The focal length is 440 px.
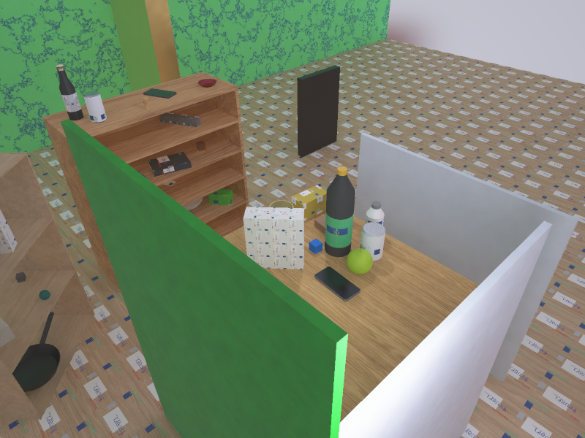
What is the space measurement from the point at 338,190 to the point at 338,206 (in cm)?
4.9

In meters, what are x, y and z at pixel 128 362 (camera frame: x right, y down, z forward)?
(-0.740, 0.648, 1.988)

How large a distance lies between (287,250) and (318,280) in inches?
5.24

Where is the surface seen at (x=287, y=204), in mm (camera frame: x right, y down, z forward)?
(-17, -53, 1555)

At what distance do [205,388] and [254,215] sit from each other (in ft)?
1.623

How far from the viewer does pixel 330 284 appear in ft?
4.414

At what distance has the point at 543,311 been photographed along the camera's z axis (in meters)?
2.186

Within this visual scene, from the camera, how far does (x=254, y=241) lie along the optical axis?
135.5cm

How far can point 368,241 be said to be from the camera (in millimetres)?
1390

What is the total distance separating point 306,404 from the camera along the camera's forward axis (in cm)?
65.4

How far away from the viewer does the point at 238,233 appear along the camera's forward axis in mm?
1564

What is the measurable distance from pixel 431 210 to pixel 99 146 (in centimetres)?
129.0

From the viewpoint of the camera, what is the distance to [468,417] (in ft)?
5.294

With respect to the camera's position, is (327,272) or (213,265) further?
(327,272)

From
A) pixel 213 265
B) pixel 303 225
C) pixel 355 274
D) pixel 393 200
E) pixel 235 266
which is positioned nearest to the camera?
pixel 235 266

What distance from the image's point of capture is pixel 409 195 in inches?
71.71

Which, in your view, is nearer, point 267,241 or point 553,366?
point 267,241
